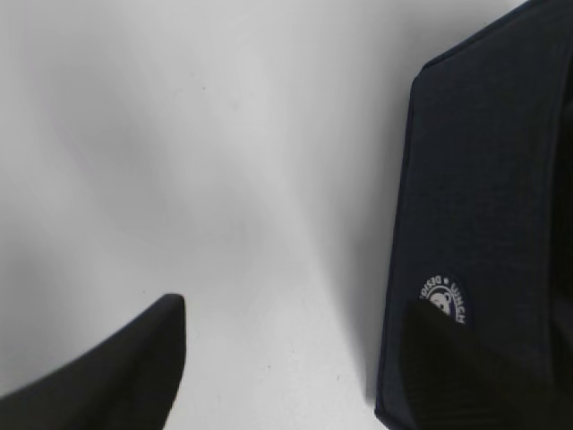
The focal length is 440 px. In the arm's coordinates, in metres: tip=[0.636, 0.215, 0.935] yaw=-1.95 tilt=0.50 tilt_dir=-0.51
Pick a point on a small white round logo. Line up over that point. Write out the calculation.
Small white round logo: at (440, 290)
Spot straight below the gripper: (273, 288)
Gap right in the picture ≈ 0.086 m
Gap up in the picture ≈ 0.004 m
Picture right, in the arm's axes = (cos(yaw), sin(yaw)) = (cos(-1.95), sin(-1.95)) = (-0.370, -0.929)
Picture up, in the arm's axes = (-sin(yaw), cos(yaw)) = (0.929, -0.370)
Move = gap right × picture right + gap up × picture up = 0.086 × (-0.370, -0.929) + 0.004 × (0.929, -0.370) = (-0.028, -0.081) m
New position = tip + move = (0.636, 0.215) + (-0.028, -0.081) = (0.608, 0.134) m
Length of the move = √((-0.028)² + (-0.081)²) = 0.086 m
Lined up to begin with (within 0.02 m)? 0.086 ≥ 0.02, so no
